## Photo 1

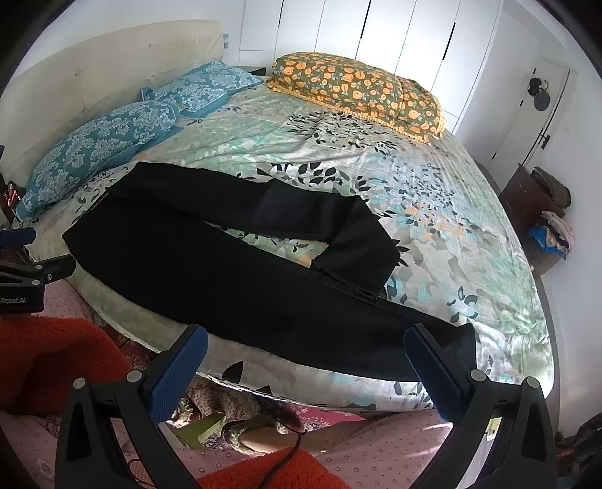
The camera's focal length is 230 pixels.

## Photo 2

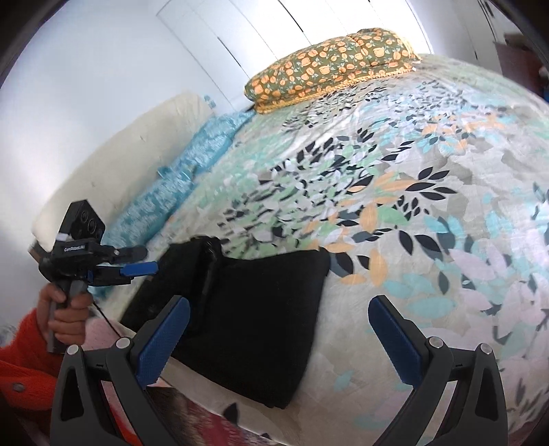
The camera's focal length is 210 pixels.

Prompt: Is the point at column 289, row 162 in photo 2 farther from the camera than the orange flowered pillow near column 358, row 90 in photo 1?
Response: no

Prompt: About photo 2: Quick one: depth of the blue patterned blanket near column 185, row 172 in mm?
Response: about 918 millimetres

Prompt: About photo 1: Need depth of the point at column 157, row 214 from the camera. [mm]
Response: about 433 millimetres

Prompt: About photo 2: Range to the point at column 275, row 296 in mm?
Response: about 249 millimetres

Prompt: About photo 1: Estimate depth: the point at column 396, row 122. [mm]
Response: about 950 millimetres

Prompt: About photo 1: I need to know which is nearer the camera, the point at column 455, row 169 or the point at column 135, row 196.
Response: the point at column 135, row 196

